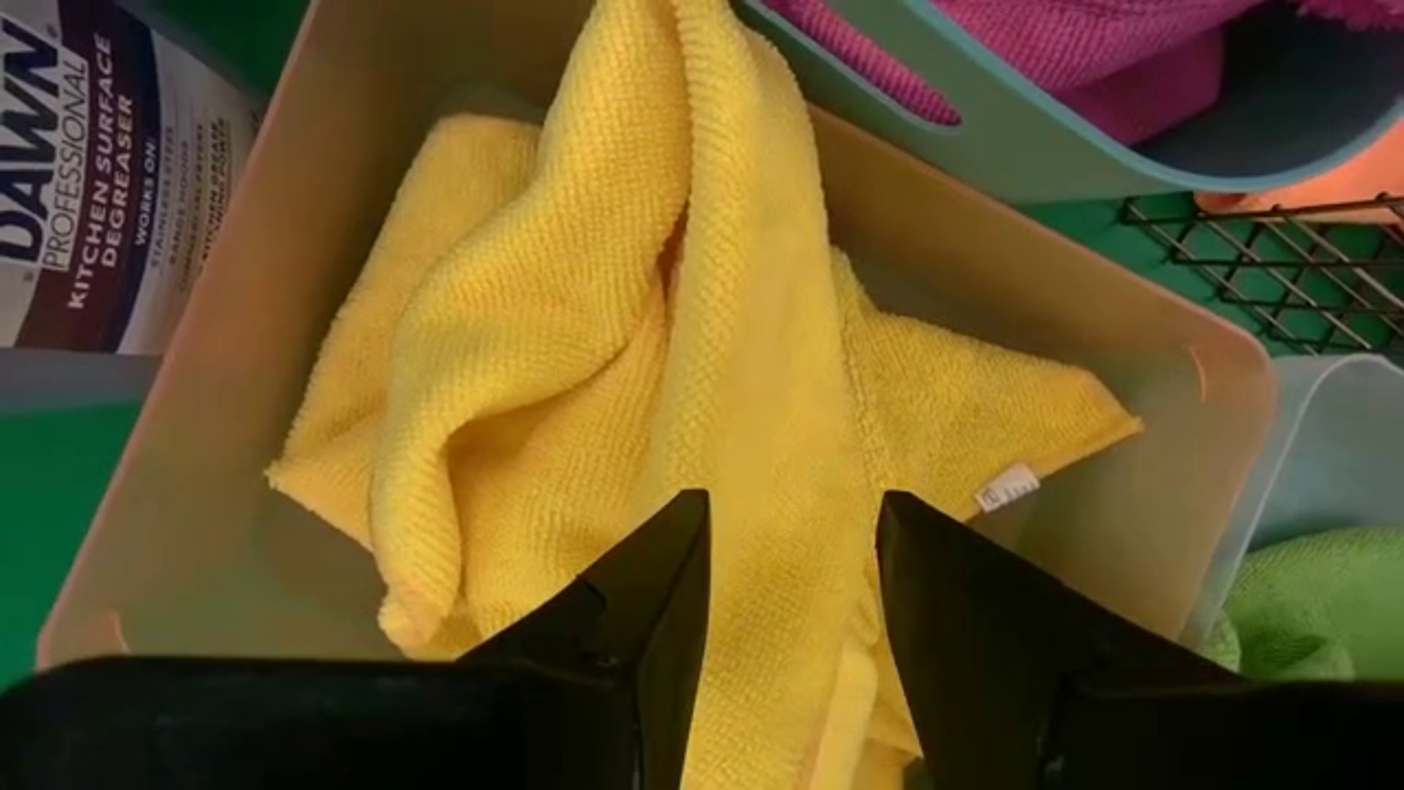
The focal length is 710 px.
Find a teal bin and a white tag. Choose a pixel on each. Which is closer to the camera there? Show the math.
Teal bin: at (1308, 106), depth ≈ 14.2 cm
White tag: at (1016, 483), depth ≈ 22.6 cm
Comparison: 14.2 < 22.6
Closer: teal bin
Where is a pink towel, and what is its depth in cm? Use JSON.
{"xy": [1124, 55], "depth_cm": 14.7}
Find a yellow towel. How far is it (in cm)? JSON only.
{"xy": [610, 341], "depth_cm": 15.7}
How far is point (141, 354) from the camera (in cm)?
14.7
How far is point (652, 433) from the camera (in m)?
0.15
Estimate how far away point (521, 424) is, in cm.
16.0
